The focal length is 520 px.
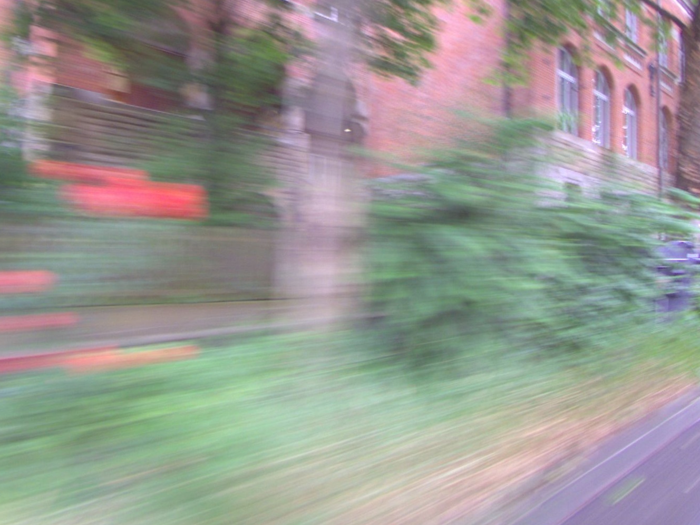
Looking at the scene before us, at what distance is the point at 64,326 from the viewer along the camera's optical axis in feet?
18.7

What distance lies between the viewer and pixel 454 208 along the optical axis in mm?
4779

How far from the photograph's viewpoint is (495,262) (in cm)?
440

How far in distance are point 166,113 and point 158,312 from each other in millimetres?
2942

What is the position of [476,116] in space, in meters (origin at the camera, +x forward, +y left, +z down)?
(3.70, -0.88, -0.99)

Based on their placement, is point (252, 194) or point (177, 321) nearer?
point (177, 321)

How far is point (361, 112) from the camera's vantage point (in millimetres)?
3461

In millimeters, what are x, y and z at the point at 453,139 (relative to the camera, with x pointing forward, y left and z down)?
(4103, -802, -923)

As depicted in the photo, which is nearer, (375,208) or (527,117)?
(527,117)

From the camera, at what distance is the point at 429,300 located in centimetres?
463

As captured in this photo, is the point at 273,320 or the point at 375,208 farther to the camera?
the point at 273,320

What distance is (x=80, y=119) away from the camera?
12.7 meters

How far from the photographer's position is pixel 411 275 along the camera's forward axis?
4010 millimetres

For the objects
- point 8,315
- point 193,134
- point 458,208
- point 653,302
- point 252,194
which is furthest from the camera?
point 252,194

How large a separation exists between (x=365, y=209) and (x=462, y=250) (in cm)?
82

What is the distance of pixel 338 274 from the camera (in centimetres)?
355

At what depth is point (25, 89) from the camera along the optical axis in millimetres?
5764

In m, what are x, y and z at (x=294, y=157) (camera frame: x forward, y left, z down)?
(17.56, 1.88, -3.43)

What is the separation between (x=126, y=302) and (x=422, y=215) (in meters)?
3.80

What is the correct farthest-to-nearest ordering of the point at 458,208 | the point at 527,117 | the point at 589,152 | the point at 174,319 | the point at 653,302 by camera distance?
the point at 589,152, the point at 174,319, the point at 653,302, the point at 458,208, the point at 527,117

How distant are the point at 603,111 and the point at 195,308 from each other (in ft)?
58.2

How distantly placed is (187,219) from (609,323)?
5617 millimetres

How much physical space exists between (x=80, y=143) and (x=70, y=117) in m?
0.65
